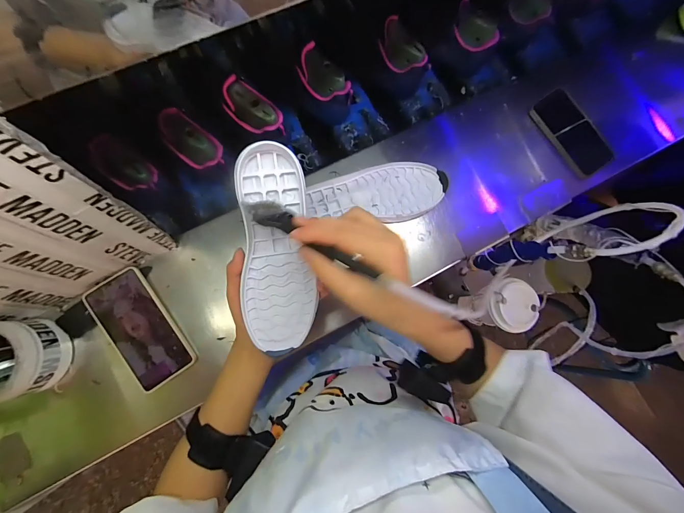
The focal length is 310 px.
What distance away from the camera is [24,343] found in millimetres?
376

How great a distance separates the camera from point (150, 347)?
43.7 cm

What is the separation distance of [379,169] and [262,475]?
0.44 metres

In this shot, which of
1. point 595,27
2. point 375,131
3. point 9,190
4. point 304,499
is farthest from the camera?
point 595,27

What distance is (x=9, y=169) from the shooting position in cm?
24.5

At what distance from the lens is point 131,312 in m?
0.44

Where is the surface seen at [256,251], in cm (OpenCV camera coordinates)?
(-9.4, -0.6, 33.7)

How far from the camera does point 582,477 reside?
213 millimetres

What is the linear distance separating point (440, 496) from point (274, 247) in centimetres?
26.0

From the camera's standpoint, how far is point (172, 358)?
1.434ft

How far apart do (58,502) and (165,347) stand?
3.785 feet

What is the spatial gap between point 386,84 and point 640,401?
62.51 inches

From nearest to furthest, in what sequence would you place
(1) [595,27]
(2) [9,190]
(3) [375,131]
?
(2) [9,190], (3) [375,131], (1) [595,27]

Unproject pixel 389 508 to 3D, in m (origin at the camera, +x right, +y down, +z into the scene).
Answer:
(0.033, 0.177, 0.216)

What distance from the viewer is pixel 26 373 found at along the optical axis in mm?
373

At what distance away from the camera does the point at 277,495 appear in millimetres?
245

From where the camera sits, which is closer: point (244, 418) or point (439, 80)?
point (244, 418)

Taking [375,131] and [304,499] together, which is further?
[375,131]

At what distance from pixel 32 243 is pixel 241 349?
245 mm

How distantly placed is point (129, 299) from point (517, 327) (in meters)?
0.60

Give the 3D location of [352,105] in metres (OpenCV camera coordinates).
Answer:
(0.020, -0.285, 0.577)

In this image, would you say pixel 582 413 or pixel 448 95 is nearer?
pixel 582 413

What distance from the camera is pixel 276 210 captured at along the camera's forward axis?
301 millimetres
